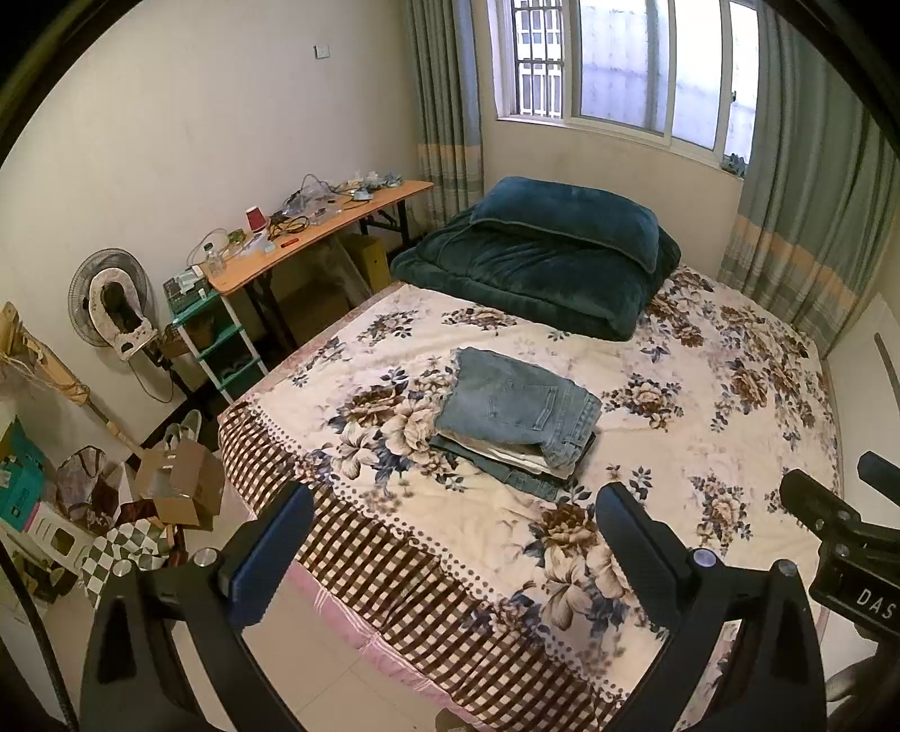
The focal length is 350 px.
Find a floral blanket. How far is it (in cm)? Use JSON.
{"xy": [501, 590], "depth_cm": 56.5}
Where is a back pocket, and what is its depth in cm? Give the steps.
Position in the image: (520, 405)
Edge pixels: (488, 398), (552, 409)
Apparent size = √((552 − 488)² + (409 − 398)²) = 65 px
True size ≈ 12.9 cm
Depth = focal length × true size ÷ apparent size = 350 × 12.9 ÷ 65 = 69.5 cm
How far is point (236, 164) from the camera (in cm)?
118.7
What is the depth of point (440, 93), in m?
1.496
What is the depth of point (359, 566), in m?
0.604
